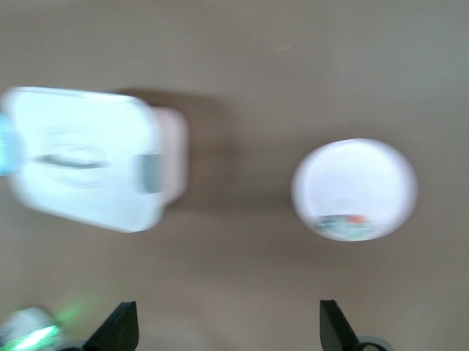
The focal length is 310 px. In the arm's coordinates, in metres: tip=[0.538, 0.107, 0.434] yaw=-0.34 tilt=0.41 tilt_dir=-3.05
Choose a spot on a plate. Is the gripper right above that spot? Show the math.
Plate: pixel (354, 180)
Where the gripper would land: (329, 163)
Gap right in the image ≈ 0.045 m
Gap up in the image ≈ -0.029 m
Image right, in the arm's axes = (cos(yaw), sin(yaw)) = (cos(-0.34), sin(-0.34)) = (0.943, -0.333)
Image up, in the arm's axes = (-sin(yaw), cos(yaw)) = (0.333, 0.943)
Move = gap right × image right + gap up × image up = 0.045 × (0.943, -0.333) + (-0.029) × (0.333, 0.943) = (0.033, -0.042) m
Goal = tip + move = (0.538, 0.107) + (0.033, -0.042) = (0.571, 0.065) m
Length of the move = √(0.033² + (-0.042)²) = 0.053 m
Lined up (within 0.02 m)? 0.053 ≥ 0.02, so no
